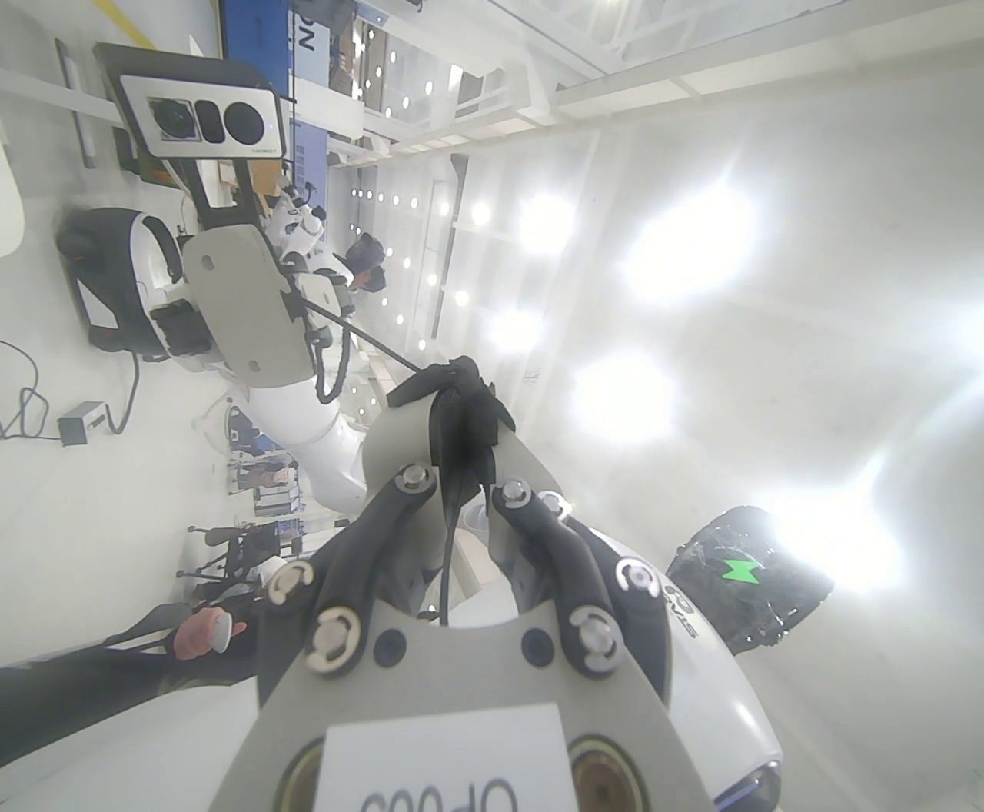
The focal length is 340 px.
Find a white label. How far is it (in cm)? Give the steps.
Position in the image: (503, 760)
Endpoints: (323, 757), (567, 757)
Apparent size = 567 − 323 = 244 px
Real size ≈ 3.5 cm
Distance = focal length × real size ÷ apparent size = 340 × 3.5 ÷ 244 = 4.9 cm
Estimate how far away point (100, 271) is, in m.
1.536
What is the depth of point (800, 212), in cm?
291.6
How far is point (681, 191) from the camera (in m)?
3.593
